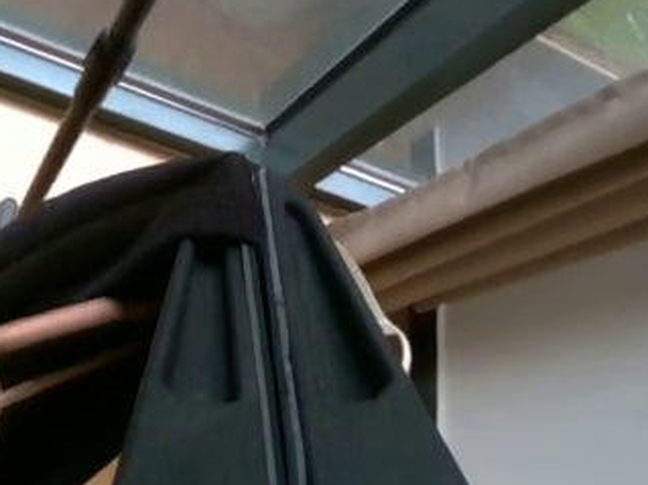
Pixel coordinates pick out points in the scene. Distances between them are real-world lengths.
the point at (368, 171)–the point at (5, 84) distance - 0.8 m
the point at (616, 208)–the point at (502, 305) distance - 0.3 m
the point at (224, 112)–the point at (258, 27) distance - 0.3 m
